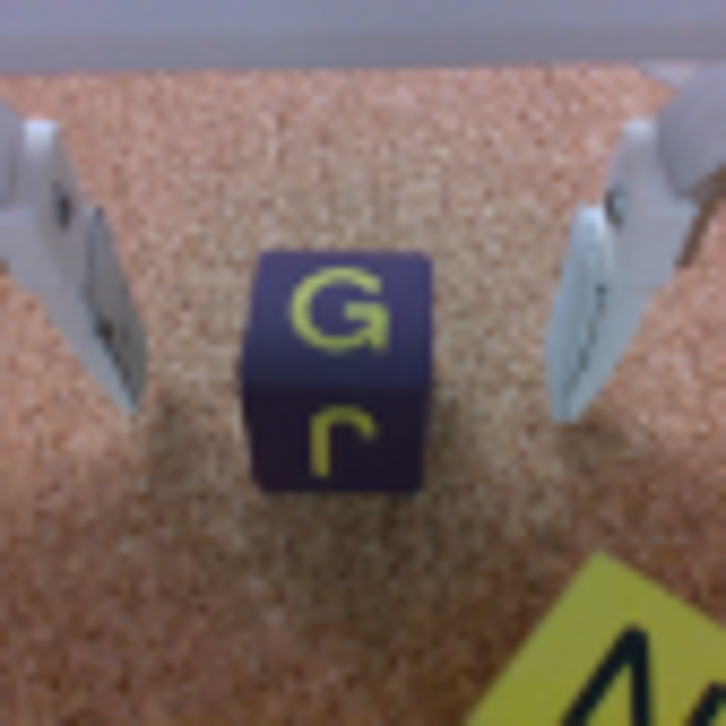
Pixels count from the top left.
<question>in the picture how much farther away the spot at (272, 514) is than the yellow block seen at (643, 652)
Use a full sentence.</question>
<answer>The front-to-back separation from the yellow block seen at (643, 652) back to the spot at (272, 514) is 2.3 inches.</answer>
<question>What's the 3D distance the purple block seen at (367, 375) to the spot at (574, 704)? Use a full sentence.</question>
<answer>The purple block seen at (367, 375) and the spot at (574, 704) sit about 2.3 inches from each other.</answer>
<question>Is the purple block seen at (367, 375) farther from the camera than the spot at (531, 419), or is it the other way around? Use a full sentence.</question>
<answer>Of the two, the purple block seen at (367, 375) and the spot at (531, 419), the farther is the spot at (531, 419).</answer>
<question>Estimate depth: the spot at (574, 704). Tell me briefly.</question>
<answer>The spot at (574, 704) is at a depth of 4.4 inches.</answer>
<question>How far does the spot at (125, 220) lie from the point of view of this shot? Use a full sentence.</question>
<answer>The spot at (125, 220) lies at roughly 9.0 inches from the camera.</answer>
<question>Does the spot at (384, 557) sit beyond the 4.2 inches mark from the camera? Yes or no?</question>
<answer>yes</answer>
